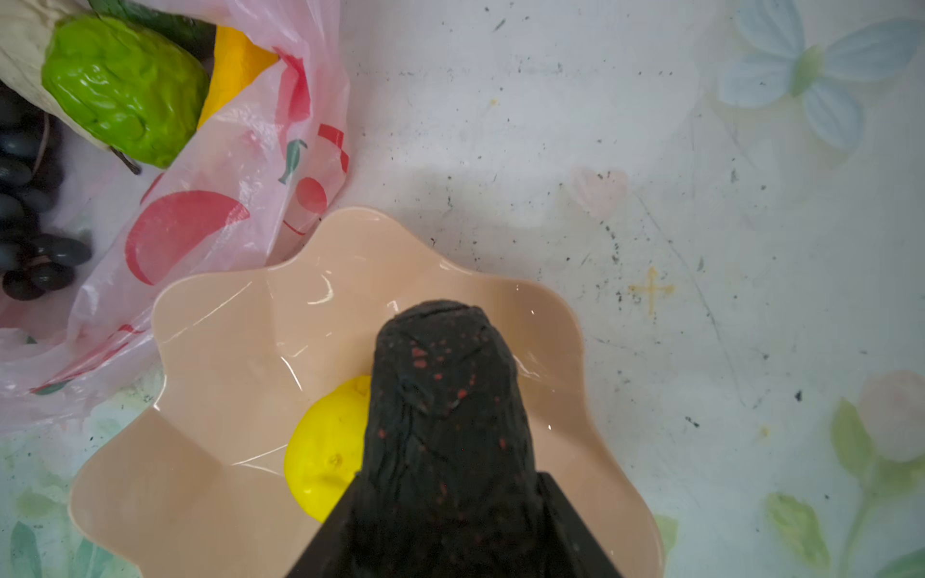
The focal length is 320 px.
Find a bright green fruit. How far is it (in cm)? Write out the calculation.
Pixel: (126, 83)
Edges: (96, 137), (149, 30)
Span in pixels = sqrt((149 - 96)^2 + (137 - 30)^2) = 119 px
True span: about 6.3 cm
Distance = focal length * true span / span in pixels = 320 * 6.3 / 119 = 16.9 cm
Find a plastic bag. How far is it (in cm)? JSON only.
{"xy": [229, 211], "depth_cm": 18.3}
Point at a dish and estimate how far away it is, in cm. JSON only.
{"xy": [181, 498], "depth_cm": 17.1}
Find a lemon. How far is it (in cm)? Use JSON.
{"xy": [323, 464], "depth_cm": 13.8}
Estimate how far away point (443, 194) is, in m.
0.21
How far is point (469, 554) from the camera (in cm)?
6.4
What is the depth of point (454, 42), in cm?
21.9
